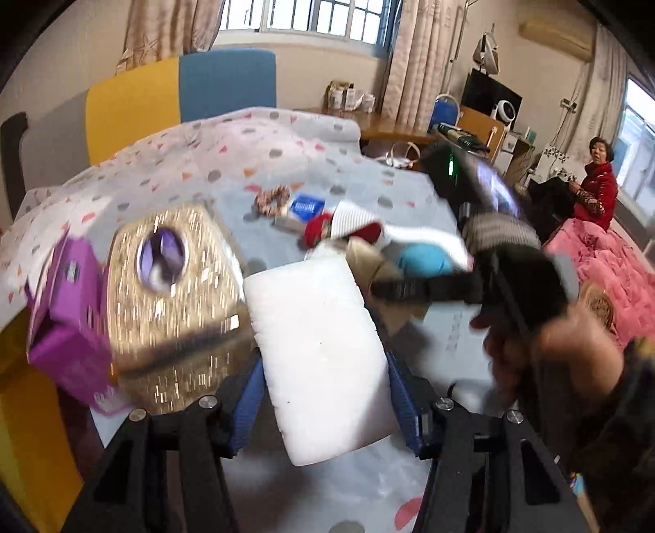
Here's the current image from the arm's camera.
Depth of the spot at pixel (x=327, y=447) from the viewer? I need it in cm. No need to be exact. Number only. 10
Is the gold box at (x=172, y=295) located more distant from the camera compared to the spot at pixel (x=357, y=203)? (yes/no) No.
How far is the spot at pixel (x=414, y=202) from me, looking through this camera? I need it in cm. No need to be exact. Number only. 49
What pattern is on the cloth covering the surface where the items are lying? It has scattered spots in colours such as pink and grey on a pale background.
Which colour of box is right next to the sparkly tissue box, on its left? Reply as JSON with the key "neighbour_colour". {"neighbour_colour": "purple"}
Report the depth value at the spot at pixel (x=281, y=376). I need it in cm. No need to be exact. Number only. 11
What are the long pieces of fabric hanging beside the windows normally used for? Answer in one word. Shading
